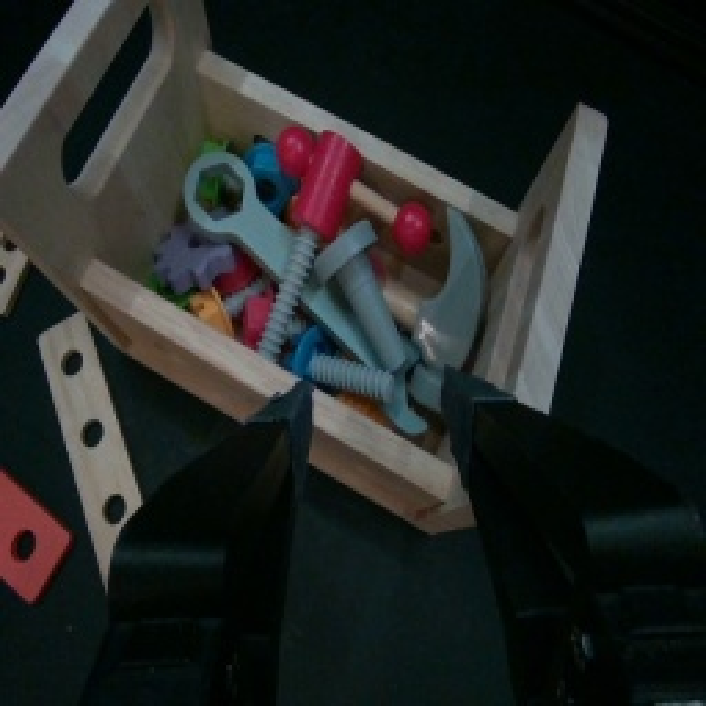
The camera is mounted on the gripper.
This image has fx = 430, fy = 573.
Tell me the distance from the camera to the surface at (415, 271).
278 millimetres
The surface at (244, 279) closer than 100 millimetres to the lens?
no
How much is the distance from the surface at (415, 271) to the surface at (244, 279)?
107 millimetres
